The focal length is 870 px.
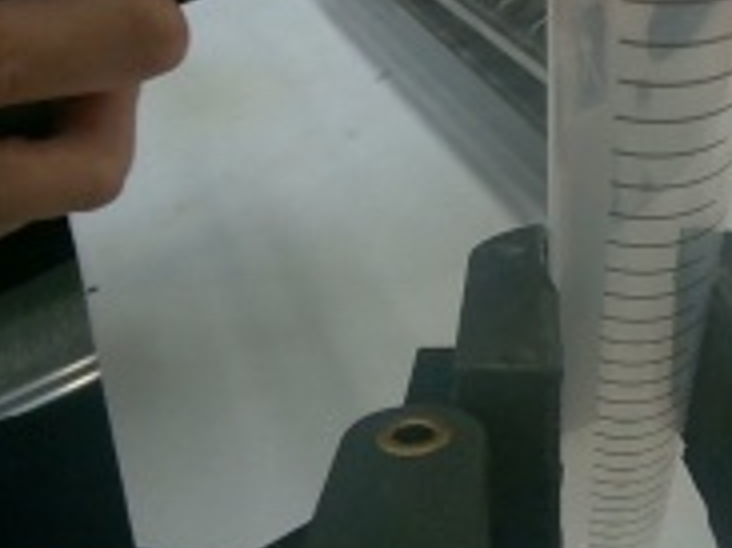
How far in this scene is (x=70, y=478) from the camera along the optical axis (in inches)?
12.65

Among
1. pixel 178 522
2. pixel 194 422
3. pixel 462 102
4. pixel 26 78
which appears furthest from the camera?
pixel 462 102

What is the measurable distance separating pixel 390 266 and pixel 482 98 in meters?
0.089

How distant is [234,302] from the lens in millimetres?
283

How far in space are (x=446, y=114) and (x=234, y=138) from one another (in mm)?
87

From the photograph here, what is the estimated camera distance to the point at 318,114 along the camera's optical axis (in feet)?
1.161

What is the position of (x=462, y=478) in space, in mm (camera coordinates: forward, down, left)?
(67, 16, -7)

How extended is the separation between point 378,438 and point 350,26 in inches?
13.86

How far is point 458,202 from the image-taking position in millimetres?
285

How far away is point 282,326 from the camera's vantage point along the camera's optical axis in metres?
0.268

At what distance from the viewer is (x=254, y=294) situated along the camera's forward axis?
28.3cm

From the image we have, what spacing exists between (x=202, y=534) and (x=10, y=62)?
112mm

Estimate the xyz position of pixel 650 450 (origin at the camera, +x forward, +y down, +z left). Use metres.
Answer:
(0.091, 0.019, -0.031)

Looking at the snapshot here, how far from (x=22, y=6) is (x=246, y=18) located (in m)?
0.266

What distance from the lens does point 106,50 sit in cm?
18.9

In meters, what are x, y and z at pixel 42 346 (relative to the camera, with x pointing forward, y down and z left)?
(1.361, 0.105, 0.448)

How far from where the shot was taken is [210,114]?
1.243ft

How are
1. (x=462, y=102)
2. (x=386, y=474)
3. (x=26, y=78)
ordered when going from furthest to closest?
1. (x=462, y=102)
2. (x=26, y=78)
3. (x=386, y=474)

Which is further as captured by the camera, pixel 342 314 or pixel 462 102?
pixel 462 102

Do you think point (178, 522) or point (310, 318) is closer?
point (178, 522)

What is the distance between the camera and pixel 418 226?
282 millimetres

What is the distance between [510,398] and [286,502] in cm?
15.5

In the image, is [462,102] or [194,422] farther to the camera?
[462,102]
